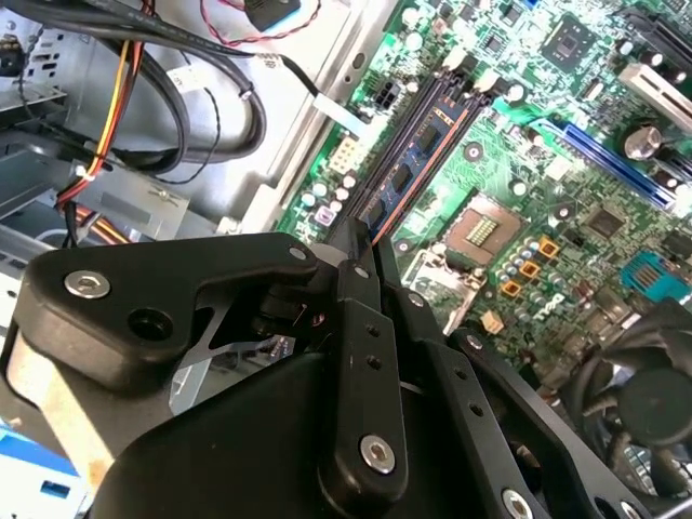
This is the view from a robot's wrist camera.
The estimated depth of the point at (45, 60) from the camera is 0.230 meters.
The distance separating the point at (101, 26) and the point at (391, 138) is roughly 0.154 meters.
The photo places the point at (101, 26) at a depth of 0.192 meters.
